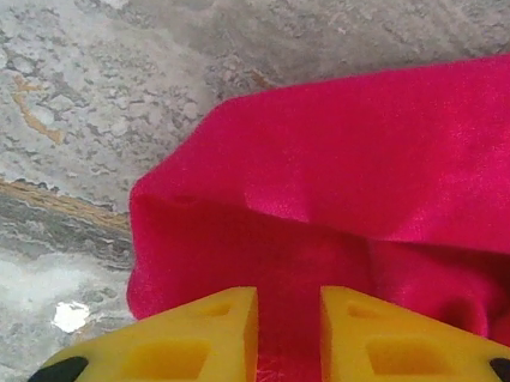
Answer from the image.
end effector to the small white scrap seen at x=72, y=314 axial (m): 0.012
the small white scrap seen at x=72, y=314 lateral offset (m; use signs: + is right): -0.051
